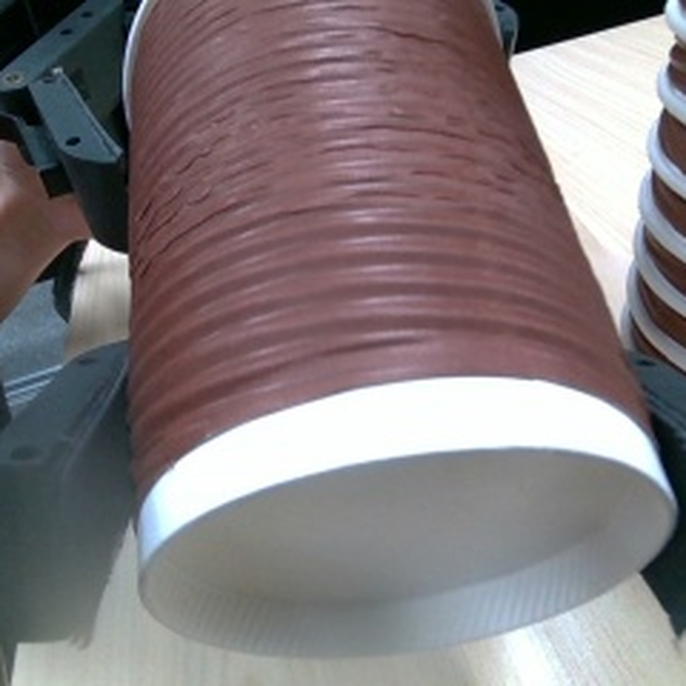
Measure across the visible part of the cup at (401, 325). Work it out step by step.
Physical size ≈ 5.4 cm
Edges: (132, 328), (612, 324)
Size in pixels = sqrt((612 - 132)^2 + (328 - 324)^2) = 480 px
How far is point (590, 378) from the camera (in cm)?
6.1
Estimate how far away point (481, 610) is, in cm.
8.2
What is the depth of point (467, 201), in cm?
6.6
